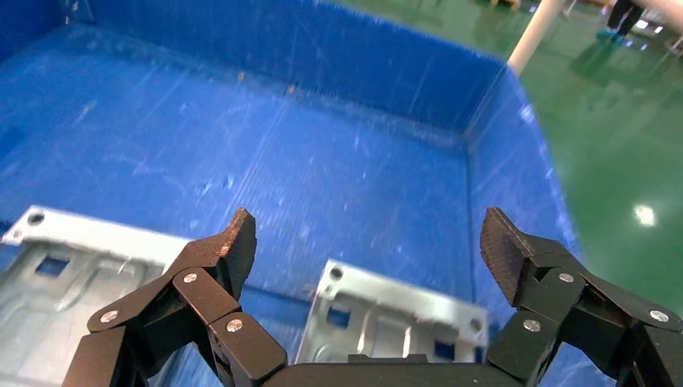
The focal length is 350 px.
Prompt: Could you work out the distance between the spot at pixel 35,181 and the spot at pixel 620,226, in centimeters?
Response: Around 43.9 cm.

Prompt: The spot at pixel 607,118 is how far from the camera, in centimeters?
Response: Estimated at 42.5 cm.

Prompt: Based on this photo, what's the distance between the spot at pixel 167,338 and the spot at pixel 607,118, in centimeters?
Response: ~51.4 cm

Prompt: What's the z-distance of the spot at pixel 35,181 from the camera, in centimeters?
Response: Maybe 20.4 cm.

Prompt: Please tell me the depth of the spot at pixel 620,226 as seen from the camera. Give it in centimeters.
Response: Looks like 30.7 cm.

Prompt: Estimate depth: the spot at pixel 167,338. Give it in centimeters.
Response: Maybe 9.5 cm.

Prompt: The spot at pixel 409,78 nearer to the lens than the spot at pixel 358,199? Write 1 for yes and 0 for no.
Response: 0

Prompt: Give an estimate of the distance between the spot at pixel 288,239 and the spot at pixel 409,78. Give it in centimeters.
Response: About 16.5 cm apart.

